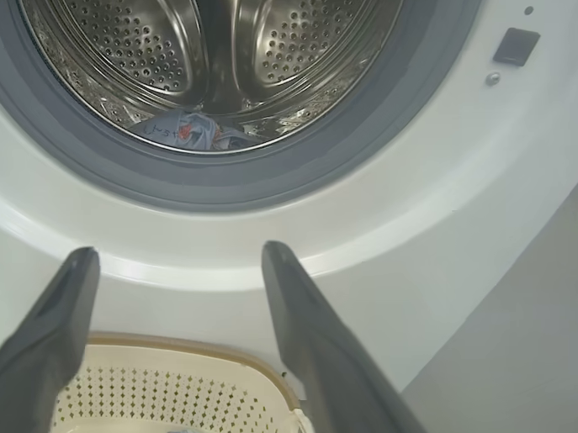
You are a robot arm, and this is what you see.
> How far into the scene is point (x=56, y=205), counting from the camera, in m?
0.299 m.
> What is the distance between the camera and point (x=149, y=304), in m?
0.371 m.
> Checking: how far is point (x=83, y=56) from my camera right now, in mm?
324 mm.
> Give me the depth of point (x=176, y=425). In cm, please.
45.7 cm.
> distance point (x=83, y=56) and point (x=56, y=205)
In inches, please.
5.3 in.
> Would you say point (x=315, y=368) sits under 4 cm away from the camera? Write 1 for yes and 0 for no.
0
